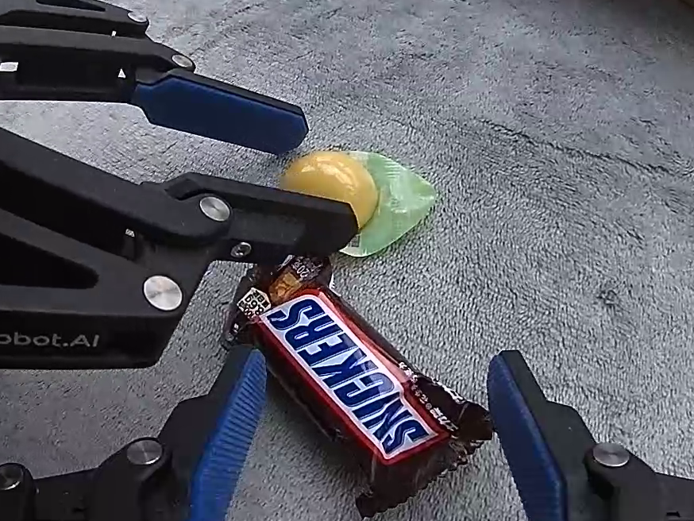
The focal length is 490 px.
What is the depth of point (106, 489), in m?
0.06
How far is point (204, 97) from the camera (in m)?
0.13
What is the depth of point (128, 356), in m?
0.07
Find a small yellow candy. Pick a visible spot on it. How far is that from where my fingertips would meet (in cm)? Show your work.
Where the fingertips would meet: pixel (374, 368), depth ≈ 12.9 cm
Small yellow candy: pixel (326, 174), depth ≈ 14.5 cm
Forward = object depth - fingertip depth = 14.5 - 12.9 = 1.6 cm
Right of the fingertips ≈ -1.4 cm
Down from the fingertips ≈ -5.4 cm
Total distance = √(forward² + right² + down²) = √(1.6² + (-1.4)² + (-5.4)²) = 5.8 cm
